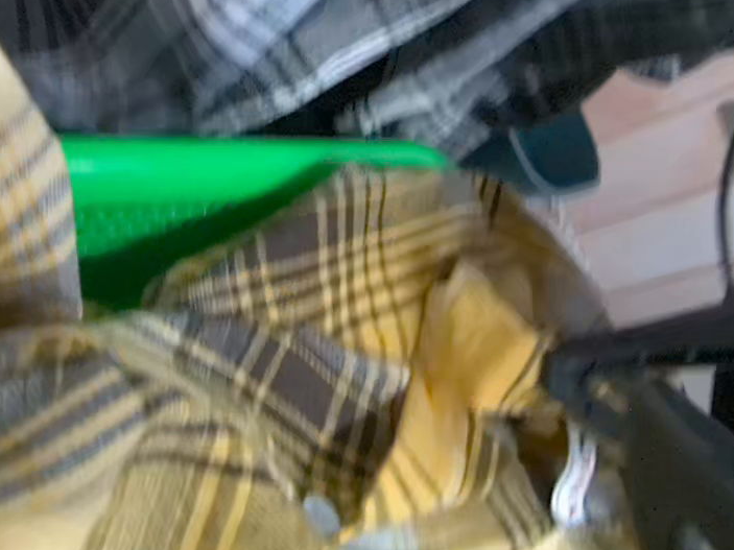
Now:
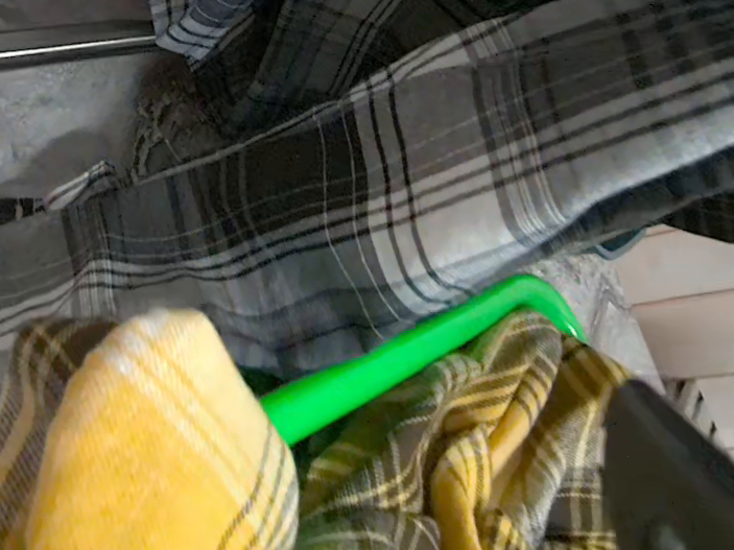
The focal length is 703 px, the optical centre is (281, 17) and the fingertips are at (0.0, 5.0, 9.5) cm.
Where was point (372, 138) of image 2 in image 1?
out of view
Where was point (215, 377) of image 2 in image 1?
out of view
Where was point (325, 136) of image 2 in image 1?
out of view
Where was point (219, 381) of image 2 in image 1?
out of view
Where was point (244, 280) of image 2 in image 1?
[81, 73]
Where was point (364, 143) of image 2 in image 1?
out of view
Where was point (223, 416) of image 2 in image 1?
out of view
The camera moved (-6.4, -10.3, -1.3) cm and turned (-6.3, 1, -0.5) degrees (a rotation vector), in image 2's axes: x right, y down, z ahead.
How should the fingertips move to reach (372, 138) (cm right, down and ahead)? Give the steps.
Same point in image 1: out of view, so can't triangulate
Depth by eye: about 23.8 cm
Right of the camera: about 3.1 cm
Down from the camera: about 3.8 cm
Offset = (right, down, depth) - fingertips = (3.1, 3.8, 23.8) - (0.0, 5.0, 9.5) = (3.1, -1.2, 14.3) cm
Would the fingertips close on that exact spot? no
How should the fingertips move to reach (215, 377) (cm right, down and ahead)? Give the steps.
Same point in image 1: out of view, so can't triangulate
Depth by eye: about 16.9 cm
Right of the camera: about -1.6 cm
Down from the camera: about 8.1 cm
Offset = (right, down, depth) - fingertips = (-1.6, 8.1, 16.9) - (0.0, 5.0, 9.5) = (-1.6, 3.1, 7.4) cm
Would the fingertips close on that exact spot? no
